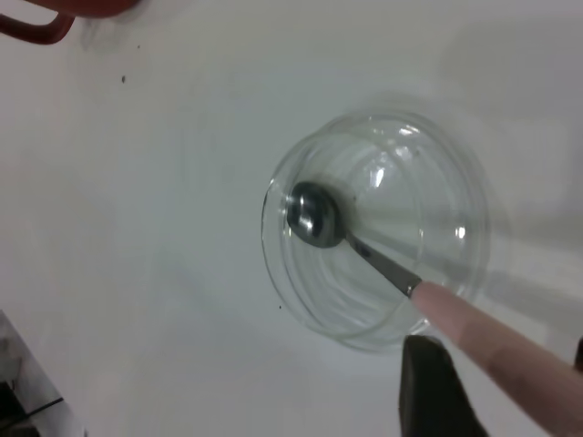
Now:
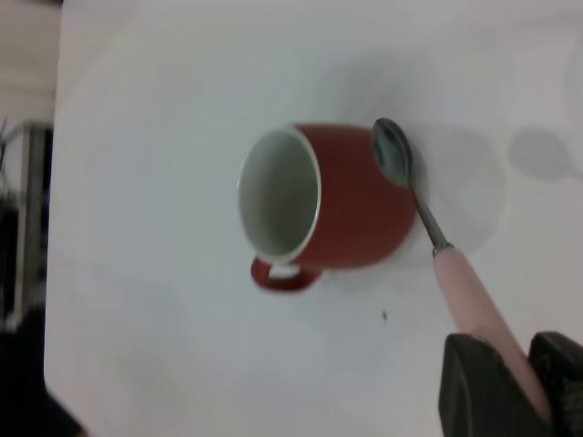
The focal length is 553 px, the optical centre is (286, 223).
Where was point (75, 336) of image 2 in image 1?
out of view
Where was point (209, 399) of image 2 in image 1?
out of view
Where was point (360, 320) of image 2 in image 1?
[101, 89]
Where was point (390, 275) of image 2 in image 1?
[128, 36]
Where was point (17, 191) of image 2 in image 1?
out of view
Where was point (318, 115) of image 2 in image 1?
out of view
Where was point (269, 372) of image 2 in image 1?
[34, 150]
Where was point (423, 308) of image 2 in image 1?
[146, 71]
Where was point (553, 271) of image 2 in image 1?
[242, 22]
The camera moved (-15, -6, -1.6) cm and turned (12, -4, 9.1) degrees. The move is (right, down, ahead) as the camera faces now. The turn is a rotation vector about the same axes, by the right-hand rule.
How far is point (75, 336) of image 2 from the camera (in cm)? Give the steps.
In image 1: out of view, so can't triangulate
Estimated depth: about 79.0 cm
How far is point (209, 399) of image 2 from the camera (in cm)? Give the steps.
In image 1: out of view, so can't triangulate
Estimated depth: about 52.8 cm
